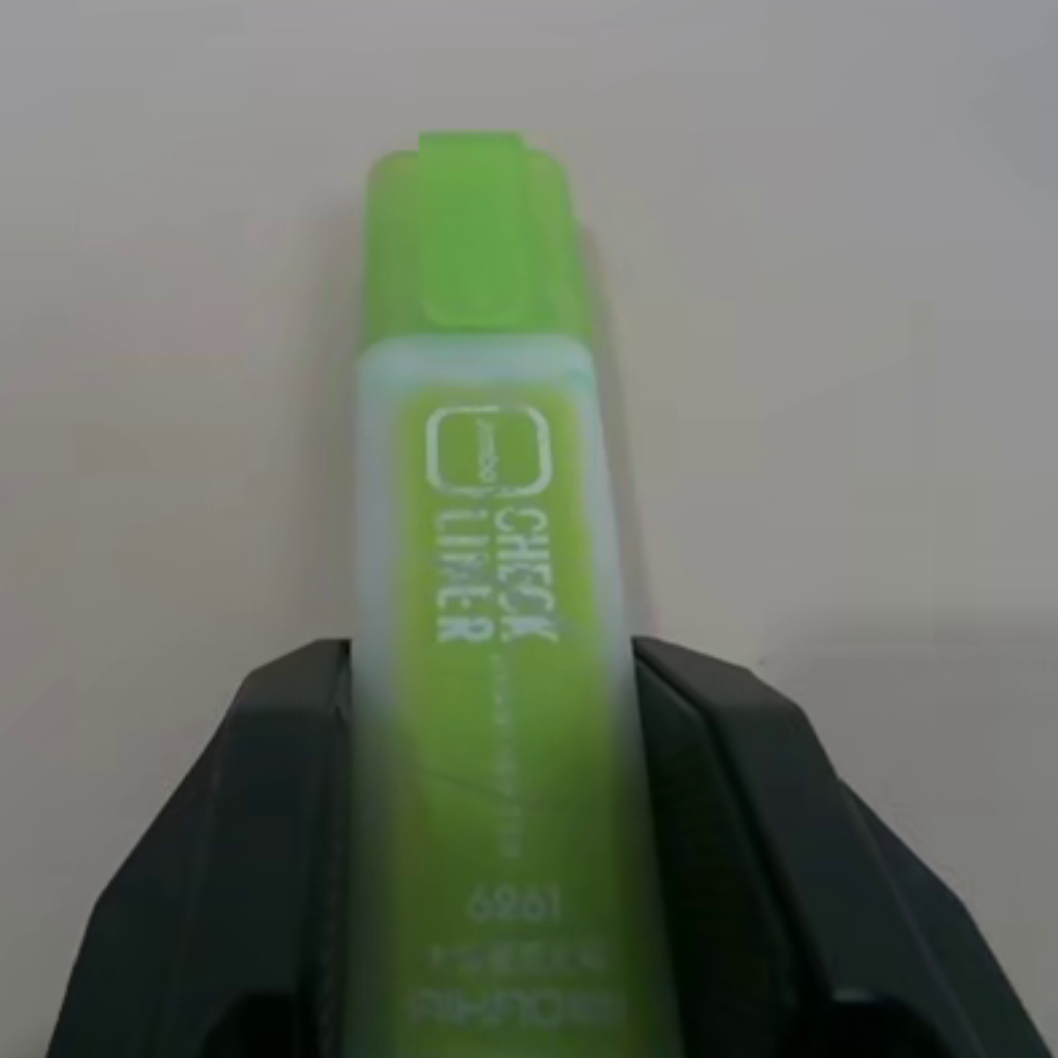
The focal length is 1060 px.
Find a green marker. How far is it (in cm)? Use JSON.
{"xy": [511, 1019], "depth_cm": 7.6}
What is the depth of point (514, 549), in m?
0.094
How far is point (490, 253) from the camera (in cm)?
11.3
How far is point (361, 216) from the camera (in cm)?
12.1
